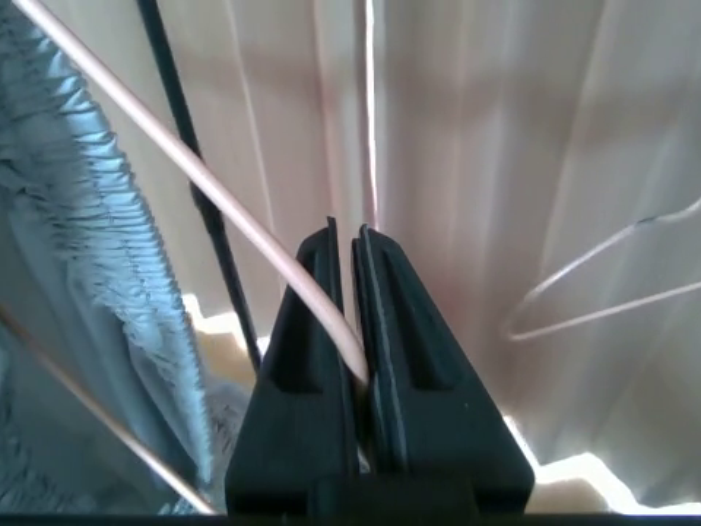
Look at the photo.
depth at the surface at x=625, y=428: 39.8 inches
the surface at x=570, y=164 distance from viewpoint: 26.3 inches
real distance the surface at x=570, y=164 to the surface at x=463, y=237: 8.0 inches
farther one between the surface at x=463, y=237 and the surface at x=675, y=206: the surface at x=463, y=237
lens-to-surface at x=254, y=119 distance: 29.9 inches
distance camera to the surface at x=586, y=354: 35.4 inches
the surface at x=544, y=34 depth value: 22.4 inches
